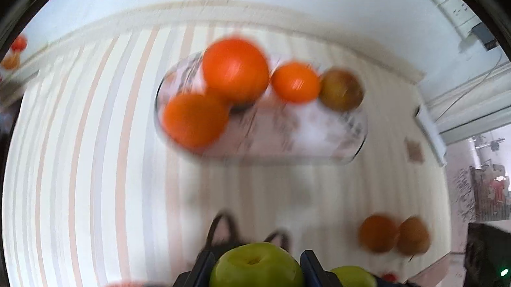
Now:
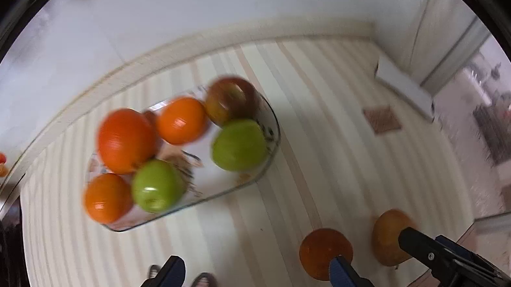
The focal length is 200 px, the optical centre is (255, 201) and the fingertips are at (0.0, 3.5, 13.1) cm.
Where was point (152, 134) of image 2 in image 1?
[267, 79]
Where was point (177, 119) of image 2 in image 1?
[296, 80]
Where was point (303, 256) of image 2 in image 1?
[364, 230]
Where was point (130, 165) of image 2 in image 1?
[245, 98]
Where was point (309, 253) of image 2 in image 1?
[373, 229]
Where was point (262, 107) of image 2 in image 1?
[359, 107]
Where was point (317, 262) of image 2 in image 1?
[379, 236]
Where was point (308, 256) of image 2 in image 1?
[372, 231]
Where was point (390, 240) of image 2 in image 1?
[415, 238]
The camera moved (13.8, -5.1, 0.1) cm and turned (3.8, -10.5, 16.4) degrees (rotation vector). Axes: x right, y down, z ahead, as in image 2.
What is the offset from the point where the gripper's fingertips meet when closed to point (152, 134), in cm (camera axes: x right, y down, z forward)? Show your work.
Same point in image 1: (267, 79)
Lens distortion: too large to triangulate
Depth by eye ≈ 21.0 cm
Right of the camera ≈ -12.6 cm
Down from the camera ≈ -8.2 cm
Offset = (right, down, depth) - fingertips = (-12.6, -8.2, 21.0) - (0.0, 3.5, 13.1) = (-12.6, -11.7, 7.9) cm
Would closing now pinch that exact spot? no
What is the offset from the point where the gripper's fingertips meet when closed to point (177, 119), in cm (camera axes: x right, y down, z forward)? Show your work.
Same point in image 1: (296, 80)
Lens distortion: too large to triangulate
Depth by eye ≈ 19.9 cm
Right of the camera ≈ -8.8 cm
Down from the camera ≈ -9.2 cm
Offset = (right, down, depth) - fingertips = (-8.8, -9.2, 19.9) - (0.0, 3.5, 13.1) = (-8.8, -12.7, 6.8) cm
Would closing now pinch that exact spot? no
